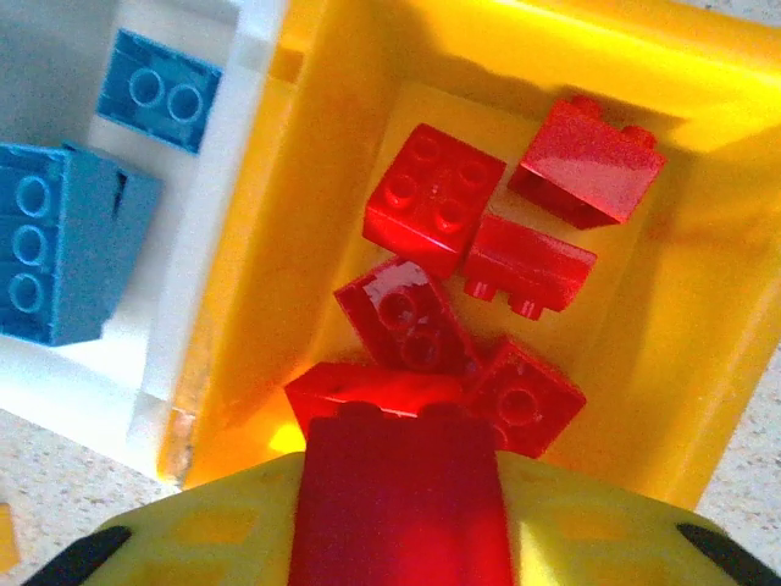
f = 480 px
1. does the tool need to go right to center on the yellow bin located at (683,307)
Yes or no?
Yes
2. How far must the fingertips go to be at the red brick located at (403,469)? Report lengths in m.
Roughly 0.020 m
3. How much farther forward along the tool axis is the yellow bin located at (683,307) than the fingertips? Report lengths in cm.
Roughly 3.9 cm
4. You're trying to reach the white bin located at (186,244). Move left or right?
Left
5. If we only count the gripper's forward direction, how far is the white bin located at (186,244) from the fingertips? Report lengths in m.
Roughly 0.040 m
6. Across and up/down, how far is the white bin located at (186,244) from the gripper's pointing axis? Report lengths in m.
Left 0.051 m / up 0.033 m
